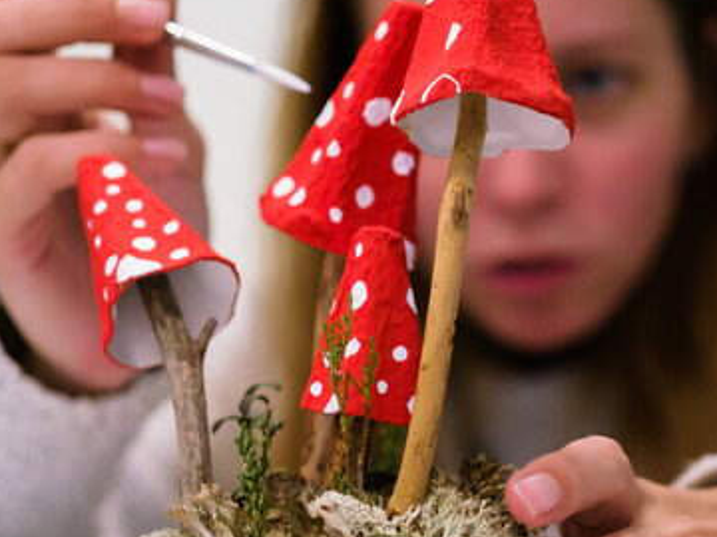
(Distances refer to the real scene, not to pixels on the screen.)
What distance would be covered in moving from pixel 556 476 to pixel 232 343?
218mm

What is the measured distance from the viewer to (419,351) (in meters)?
0.37

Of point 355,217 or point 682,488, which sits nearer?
point 355,217

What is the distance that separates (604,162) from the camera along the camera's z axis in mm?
791

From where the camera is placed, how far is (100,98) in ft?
1.81

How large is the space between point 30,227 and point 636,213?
43 centimetres

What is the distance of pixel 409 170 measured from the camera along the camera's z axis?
399mm

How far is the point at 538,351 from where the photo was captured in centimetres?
96

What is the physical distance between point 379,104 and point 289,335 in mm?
259

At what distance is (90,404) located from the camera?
0.66m

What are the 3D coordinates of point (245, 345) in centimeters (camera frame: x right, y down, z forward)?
(-5, 4, 60)

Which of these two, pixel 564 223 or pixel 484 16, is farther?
pixel 564 223

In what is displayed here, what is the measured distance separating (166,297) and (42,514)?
0.40 m

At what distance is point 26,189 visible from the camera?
552 millimetres

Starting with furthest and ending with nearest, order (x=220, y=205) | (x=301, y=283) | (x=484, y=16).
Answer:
(x=220, y=205)
(x=301, y=283)
(x=484, y=16)

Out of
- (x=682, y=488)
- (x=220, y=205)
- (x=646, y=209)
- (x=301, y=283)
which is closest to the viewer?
(x=682, y=488)

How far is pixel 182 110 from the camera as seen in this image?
57 cm

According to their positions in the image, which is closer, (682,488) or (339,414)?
(339,414)

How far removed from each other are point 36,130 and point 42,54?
0.11ft

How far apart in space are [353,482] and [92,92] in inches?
10.0

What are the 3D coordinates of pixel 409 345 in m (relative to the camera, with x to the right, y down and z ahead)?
(0.02, 0.02, 0.37)

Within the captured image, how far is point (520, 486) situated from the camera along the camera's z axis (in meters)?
0.35

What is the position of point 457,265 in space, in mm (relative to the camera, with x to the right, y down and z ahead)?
(29, -1, 356)
